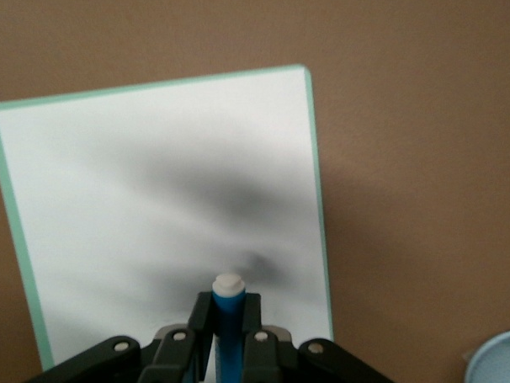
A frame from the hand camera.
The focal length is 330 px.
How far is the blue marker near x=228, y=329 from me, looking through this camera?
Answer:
~15.2 centimetres
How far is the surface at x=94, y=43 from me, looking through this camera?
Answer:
~21.5 centimetres
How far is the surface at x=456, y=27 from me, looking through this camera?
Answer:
~21.4 centimetres
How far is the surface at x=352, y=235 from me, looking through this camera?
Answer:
~23.1 centimetres
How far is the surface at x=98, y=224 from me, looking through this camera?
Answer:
~22.9 centimetres
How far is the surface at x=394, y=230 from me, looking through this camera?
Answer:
~23.1 centimetres
